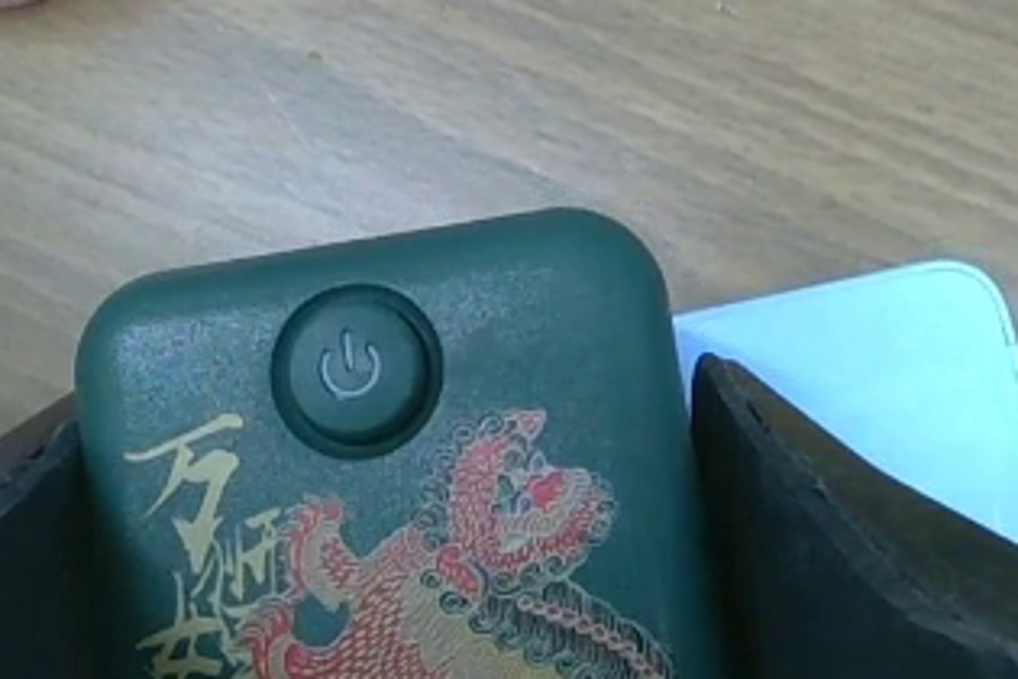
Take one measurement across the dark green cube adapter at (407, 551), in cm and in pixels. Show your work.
True size: about 5.4 cm
Opposite edges: (98, 588), (701, 517)
Size in pixels = sqrt((701 - 98)^2 + (588 - 517)^2) = 607 px
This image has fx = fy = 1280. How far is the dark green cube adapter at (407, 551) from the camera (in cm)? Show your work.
Depth = focal length * true size / size in pixels = 1280 * 5.4 / 607 = 11.4 cm
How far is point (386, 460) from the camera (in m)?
0.112
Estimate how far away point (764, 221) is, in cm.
19.5
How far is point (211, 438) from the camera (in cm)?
11.6
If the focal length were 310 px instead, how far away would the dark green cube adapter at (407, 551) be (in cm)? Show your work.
Depth = focal length * true size / size in pixels = 310 * 5.4 / 607 = 2.8 cm
